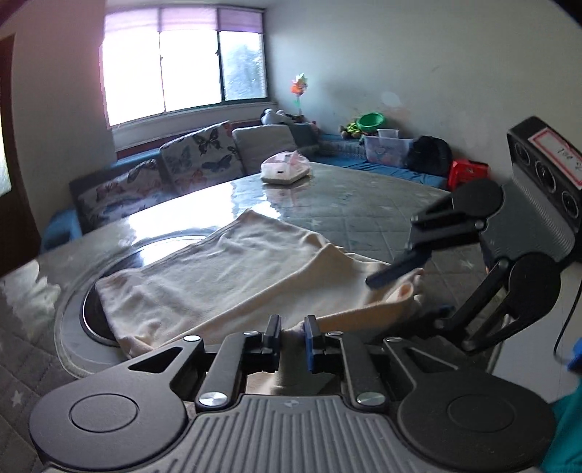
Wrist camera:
### At which pixel can you see a glossy quilted table, and how far away, in meters?
(327, 204), 0.50 metres

### Can you estimate how far the spot at pixel (138, 107) is from the spot at pixel (270, 174)?
2.46 metres

### Which one is farther, camera-wise: the spot at pixel (143, 171) or the pink-wrapped box?
The spot at pixel (143, 171)

